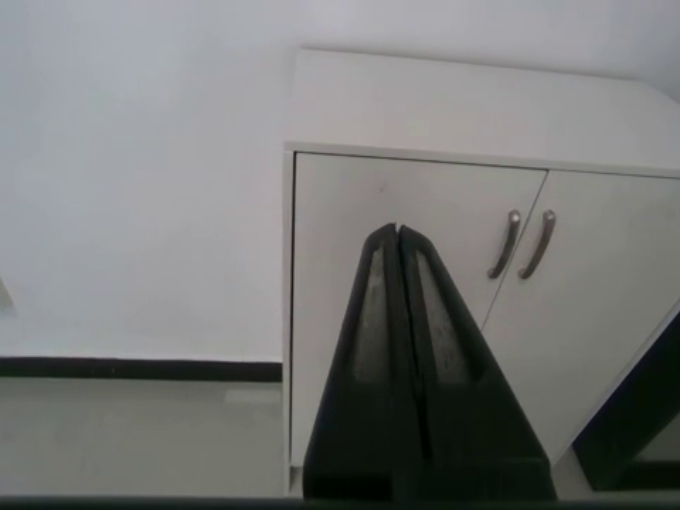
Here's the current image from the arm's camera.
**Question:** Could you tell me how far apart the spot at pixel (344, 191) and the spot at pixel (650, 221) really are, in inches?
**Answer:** 10.8

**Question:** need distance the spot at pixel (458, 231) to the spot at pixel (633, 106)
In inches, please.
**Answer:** 10.1

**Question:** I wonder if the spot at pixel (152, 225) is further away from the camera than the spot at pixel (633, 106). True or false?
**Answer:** True.

